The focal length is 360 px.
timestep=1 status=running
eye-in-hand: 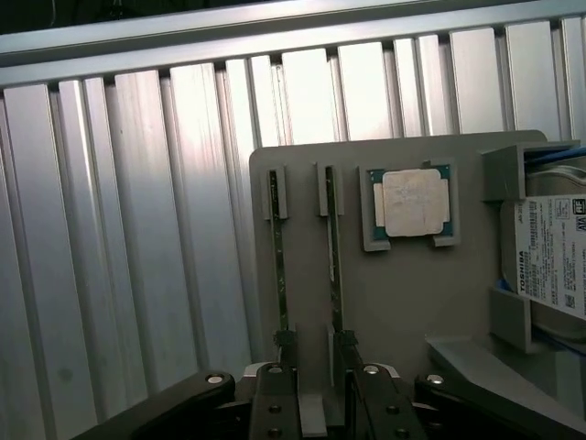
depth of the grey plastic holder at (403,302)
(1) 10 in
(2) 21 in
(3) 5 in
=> (1) 10 in
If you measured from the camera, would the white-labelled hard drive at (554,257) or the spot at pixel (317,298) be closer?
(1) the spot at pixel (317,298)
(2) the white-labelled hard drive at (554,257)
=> (2) the white-labelled hard drive at (554,257)
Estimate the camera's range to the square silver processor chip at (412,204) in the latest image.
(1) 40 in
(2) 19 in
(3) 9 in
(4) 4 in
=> (3) 9 in
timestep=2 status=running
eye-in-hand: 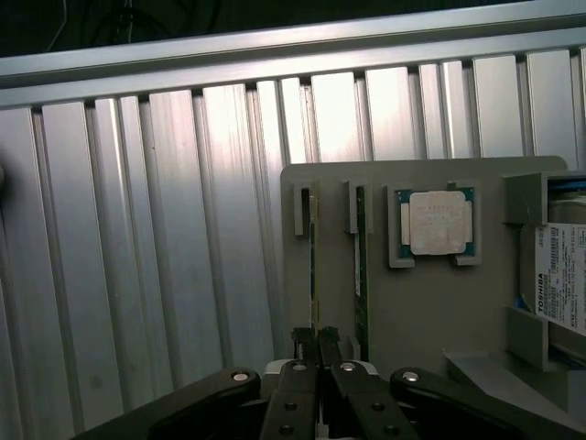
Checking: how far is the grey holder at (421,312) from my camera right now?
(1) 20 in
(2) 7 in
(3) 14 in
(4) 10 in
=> (4) 10 in
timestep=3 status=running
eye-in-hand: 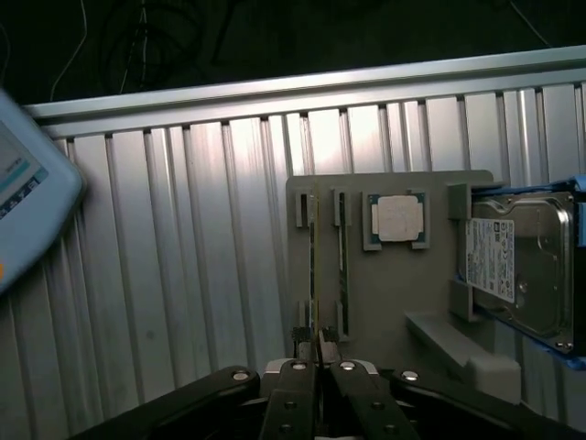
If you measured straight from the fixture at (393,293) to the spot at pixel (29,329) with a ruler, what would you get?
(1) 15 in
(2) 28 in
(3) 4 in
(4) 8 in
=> (1) 15 in
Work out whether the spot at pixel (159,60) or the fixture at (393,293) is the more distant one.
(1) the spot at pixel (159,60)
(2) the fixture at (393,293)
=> (1) the spot at pixel (159,60)
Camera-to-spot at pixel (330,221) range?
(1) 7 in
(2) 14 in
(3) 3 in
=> (2) 14 in
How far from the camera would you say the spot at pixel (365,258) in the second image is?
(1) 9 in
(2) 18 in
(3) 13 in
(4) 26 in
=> (1) 9 in
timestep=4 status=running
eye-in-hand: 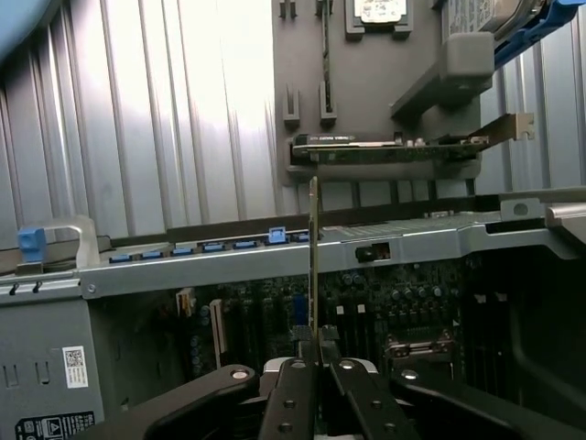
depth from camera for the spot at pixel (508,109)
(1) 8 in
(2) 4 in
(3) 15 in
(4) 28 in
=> (3) 15 in
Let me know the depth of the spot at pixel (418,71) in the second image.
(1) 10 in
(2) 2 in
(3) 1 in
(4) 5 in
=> (1) 10 in
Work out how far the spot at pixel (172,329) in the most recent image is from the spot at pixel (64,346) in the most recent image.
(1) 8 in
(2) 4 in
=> (2) 4 in
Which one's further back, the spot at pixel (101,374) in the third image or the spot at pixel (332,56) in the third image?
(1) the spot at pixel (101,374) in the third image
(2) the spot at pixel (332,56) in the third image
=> (2) the spot at pixel (332,56) in the third image
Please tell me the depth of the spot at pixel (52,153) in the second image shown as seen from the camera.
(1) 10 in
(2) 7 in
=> (1) 10 in
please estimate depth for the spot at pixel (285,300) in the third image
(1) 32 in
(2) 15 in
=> (2) 15 in
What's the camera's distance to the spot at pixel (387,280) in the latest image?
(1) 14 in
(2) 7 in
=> (1) 14 in
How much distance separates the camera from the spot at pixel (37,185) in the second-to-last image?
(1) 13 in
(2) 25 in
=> (1) 13 in
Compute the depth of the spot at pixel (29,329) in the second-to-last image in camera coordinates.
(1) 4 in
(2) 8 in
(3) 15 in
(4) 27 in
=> (3) 15 in
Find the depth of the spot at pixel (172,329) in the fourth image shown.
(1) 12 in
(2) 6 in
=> (1) 12 in
